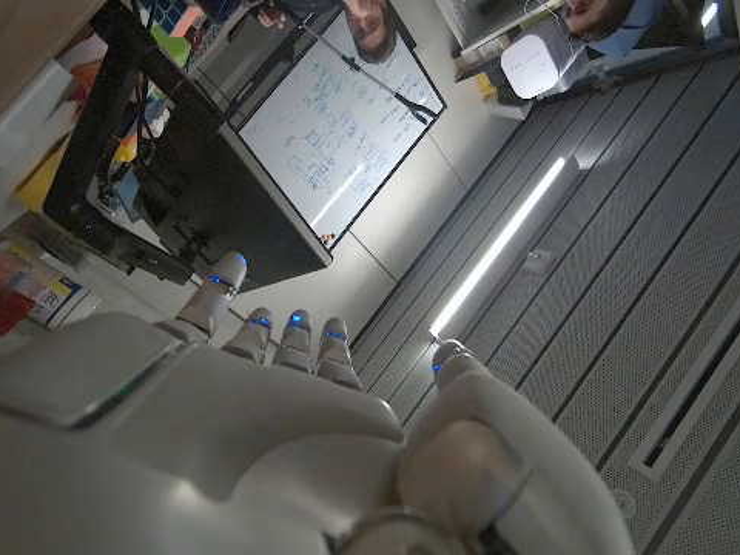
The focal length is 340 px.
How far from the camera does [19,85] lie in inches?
12.87

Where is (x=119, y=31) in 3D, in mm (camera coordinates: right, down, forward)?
(-294, -266, 398)

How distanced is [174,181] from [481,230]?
75.66 inches

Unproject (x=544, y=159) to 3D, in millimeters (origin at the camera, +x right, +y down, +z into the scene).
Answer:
(1118, -696, 2242)

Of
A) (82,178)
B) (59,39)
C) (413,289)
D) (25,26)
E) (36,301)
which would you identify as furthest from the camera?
(413,289)

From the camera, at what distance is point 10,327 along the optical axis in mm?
581

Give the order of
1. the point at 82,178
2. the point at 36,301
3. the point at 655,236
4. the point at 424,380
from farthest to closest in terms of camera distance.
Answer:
the point at 424,380, the point at 655,236, the point at 36,301, the point at 82,178

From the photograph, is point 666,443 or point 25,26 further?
point 666,443

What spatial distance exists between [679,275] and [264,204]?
4.991 feet

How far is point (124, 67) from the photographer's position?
16.30 inches

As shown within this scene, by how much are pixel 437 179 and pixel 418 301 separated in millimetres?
845

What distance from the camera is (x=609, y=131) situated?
6.544ft

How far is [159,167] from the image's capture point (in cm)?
71.1

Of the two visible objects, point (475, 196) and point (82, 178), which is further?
point (475, 196)

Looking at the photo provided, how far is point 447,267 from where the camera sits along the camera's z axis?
2264mm

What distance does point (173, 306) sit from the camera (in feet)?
4.87

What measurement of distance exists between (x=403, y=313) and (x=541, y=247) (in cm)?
91.0

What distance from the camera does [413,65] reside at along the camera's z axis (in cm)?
203.4

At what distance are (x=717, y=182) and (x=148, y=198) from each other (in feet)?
6.64

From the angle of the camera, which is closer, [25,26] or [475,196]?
[25,26]

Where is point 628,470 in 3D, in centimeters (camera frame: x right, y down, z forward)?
(81.2, 56.5, 108.9)

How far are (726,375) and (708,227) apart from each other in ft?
1.85

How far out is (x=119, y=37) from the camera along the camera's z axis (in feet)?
1.31
